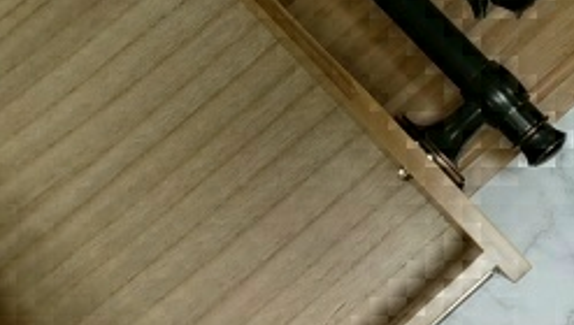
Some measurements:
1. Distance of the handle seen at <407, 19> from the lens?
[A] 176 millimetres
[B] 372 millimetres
[B]
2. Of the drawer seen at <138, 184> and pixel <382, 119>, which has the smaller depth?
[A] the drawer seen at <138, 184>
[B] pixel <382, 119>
[B]
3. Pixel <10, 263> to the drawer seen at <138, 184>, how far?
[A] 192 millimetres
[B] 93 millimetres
[B]
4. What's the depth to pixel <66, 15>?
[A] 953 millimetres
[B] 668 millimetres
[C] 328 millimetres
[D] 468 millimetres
[D]
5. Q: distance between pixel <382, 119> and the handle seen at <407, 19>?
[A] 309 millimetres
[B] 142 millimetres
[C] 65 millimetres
[C]
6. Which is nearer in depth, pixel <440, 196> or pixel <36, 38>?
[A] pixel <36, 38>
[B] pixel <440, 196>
[B]
